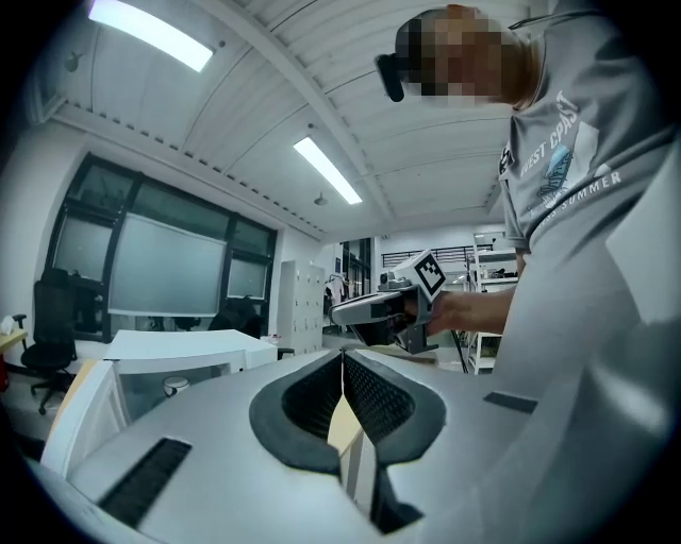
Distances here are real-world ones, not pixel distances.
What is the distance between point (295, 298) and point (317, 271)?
82.6cm

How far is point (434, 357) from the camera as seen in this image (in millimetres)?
2480

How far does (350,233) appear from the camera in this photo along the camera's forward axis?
152.49 inches

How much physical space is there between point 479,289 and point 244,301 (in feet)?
9.821

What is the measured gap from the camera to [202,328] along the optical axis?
80.70 inches

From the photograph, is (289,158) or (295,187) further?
(295,187)

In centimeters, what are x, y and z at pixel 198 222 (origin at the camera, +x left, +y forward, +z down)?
(235.4, 207.1, -79.4)

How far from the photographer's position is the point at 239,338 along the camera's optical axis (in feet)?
1.644

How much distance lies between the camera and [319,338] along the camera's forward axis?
329.0 centimetres

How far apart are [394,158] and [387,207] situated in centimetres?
101.2

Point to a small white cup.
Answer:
(176, 386)

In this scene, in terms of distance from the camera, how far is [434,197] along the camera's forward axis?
2475mm

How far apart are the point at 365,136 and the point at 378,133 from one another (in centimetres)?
14.7

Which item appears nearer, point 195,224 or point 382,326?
point 382,326

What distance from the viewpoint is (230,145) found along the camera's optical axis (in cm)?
145.1

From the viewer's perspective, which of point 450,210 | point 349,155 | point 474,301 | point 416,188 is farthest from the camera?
point 450,210

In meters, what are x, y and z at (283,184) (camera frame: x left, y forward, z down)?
(0.940, 2.340, -1.403)

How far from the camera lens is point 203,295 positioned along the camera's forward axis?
210.2 centimetres
